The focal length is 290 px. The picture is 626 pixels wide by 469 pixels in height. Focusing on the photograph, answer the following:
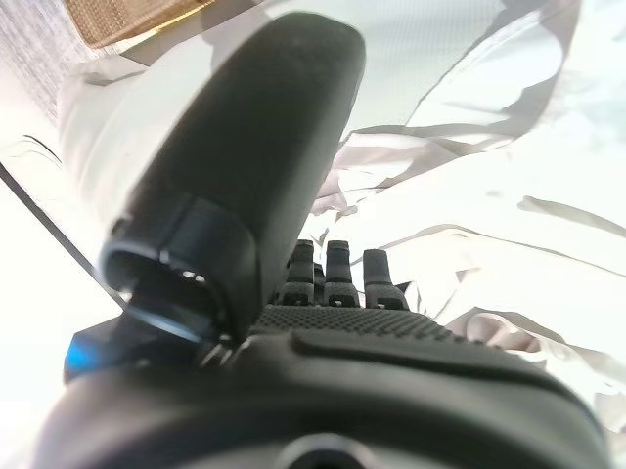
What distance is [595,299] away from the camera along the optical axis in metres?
0.203

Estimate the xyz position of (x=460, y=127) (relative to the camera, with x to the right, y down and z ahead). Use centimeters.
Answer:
(12.7, -7.9, 22.0)

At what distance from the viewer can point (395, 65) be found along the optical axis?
25.2 centimetres

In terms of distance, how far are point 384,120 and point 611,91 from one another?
13.8cm

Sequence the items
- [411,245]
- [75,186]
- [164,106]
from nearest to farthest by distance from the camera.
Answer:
[411,245] < [164,106] < [75,186]

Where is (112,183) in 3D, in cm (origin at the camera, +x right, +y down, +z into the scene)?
(-31.5, -9.0, 53.5)

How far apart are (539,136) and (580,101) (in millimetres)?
28

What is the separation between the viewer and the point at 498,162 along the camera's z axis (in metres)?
0.207

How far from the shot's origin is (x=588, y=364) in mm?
215

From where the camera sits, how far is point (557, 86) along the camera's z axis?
0.614 ft

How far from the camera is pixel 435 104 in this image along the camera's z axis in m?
0.230

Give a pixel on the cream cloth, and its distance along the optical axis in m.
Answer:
[469,195], 0.222 m

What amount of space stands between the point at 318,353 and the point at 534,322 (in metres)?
0.259

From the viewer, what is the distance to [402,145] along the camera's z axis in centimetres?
24.3

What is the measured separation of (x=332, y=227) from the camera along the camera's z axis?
0.922ft

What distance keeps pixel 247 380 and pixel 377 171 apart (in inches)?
9.19

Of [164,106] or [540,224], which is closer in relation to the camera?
[540,224]

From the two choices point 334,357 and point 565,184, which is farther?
point 565,184
